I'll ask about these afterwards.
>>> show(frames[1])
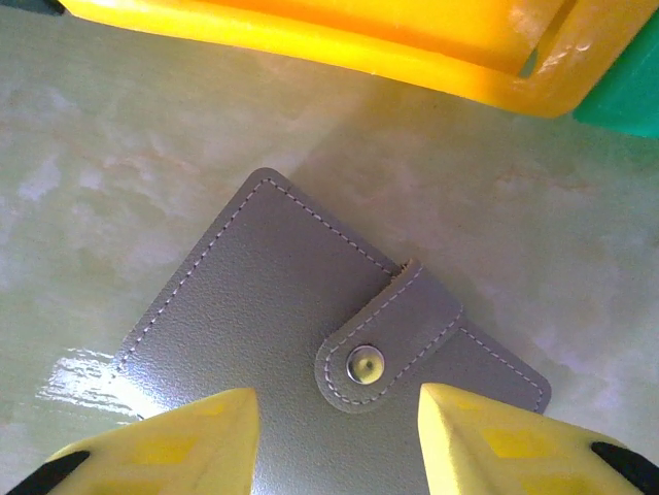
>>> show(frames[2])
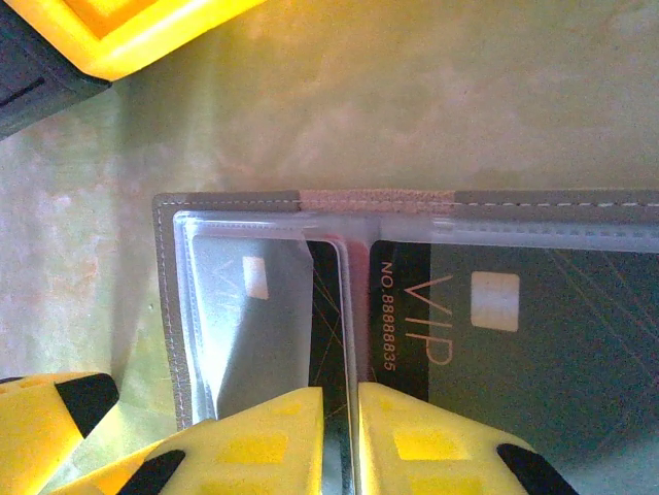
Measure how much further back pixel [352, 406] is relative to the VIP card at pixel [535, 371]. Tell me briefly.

Roughly 2.2 centimetres farther from the camera.

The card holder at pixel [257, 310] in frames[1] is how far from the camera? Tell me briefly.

I'd estimate 10.4 centimetres.

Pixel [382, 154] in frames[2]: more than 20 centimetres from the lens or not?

no

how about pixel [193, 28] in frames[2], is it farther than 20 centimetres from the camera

no

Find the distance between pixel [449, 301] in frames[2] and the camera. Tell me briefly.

That's 8.9 centimetres.

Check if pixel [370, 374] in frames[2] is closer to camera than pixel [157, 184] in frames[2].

yes

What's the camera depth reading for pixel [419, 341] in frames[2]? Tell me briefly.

9.3 centimetres, roughly.

